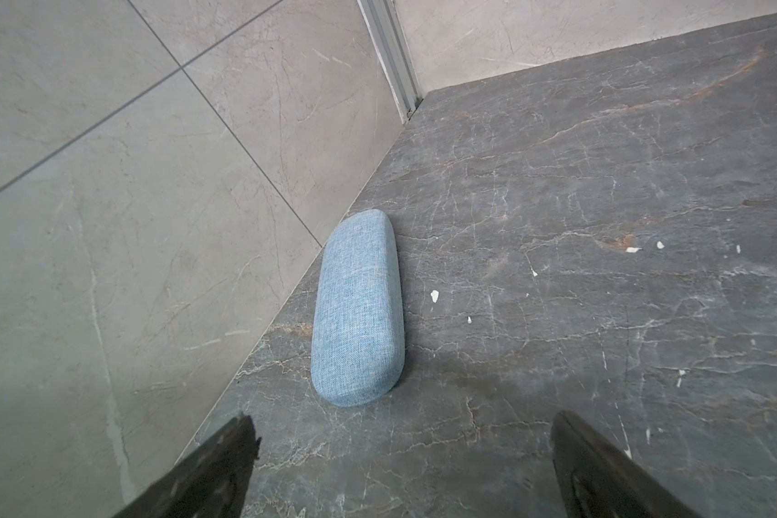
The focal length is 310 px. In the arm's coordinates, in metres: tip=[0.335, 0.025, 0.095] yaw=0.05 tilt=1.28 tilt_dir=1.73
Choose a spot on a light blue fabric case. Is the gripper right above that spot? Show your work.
Light blue fabric case: at (357, 308)
Spot straight below the gripper: (463, 493)
Offset right in the image: about -0.049 m
Offset up in the image: about 0.092 m
Image right, in the arm's axes = (cos(yaw), sin(yaw)) = (cos(0.05), sin(0.05)) = (0.999, 0.050)
Image up, in the arm's axes = (-sin(yaw), cos(yaw)) = (-0.050, 0.999)
Move = offset right * image right + offset up * image up = -0.049 * (0.999, 0.050) + 0.092 * (-0.050, 0.999) = (-0.054, 0.089) m
Target = tip + move = (0.335, 0.025) + (-0.054, 0.089) = (0.281, 0.114) m
Distance to move = sqrt((-0.054)^2 + 0.089^2) = 0.104 m
Lined up (within 0.02 m)? 0.104 >= 0.02, so no
